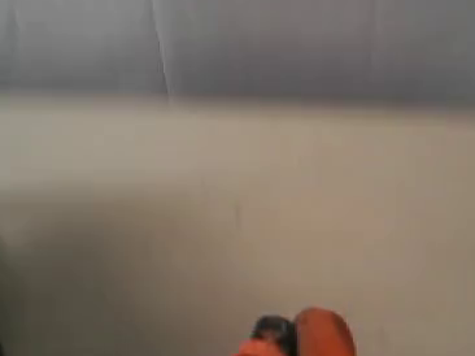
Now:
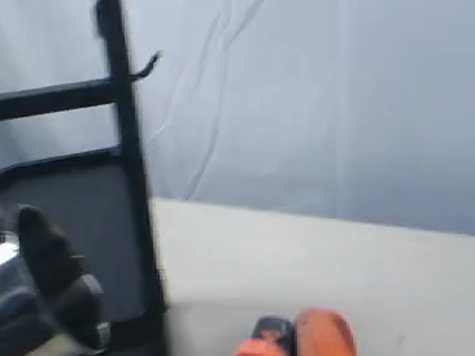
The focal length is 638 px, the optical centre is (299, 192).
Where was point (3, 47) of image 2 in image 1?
out of view
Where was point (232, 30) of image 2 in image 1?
out of view
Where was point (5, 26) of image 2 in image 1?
out of view
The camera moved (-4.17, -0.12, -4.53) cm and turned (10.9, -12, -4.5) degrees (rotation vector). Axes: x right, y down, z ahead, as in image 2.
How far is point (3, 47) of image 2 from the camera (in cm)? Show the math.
Match in image 1: out of view, so can't triangulate
Depth by eye ≈ 91.9 cm
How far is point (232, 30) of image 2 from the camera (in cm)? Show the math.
Match in image 1: out of view, so can't triangulate
Depth by eye ≈ 78.3 cm
